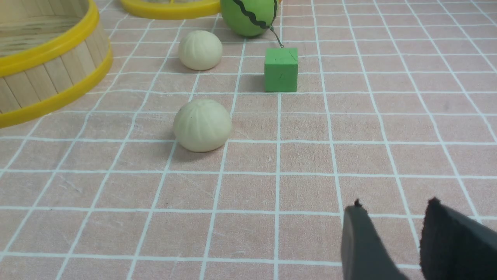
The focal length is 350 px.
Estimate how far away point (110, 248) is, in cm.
26.2
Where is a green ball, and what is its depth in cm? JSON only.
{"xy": [249, 14], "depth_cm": 45.0}
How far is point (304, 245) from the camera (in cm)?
25.4
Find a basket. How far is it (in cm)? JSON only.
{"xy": [56, 53], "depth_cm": 36.7}
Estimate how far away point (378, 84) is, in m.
0.40
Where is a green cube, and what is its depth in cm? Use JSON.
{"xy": [282, 57], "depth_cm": 38.5}
